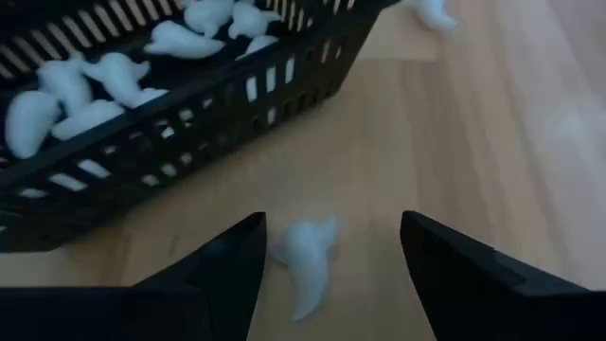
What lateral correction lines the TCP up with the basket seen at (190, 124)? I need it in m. left by 0.048 meters
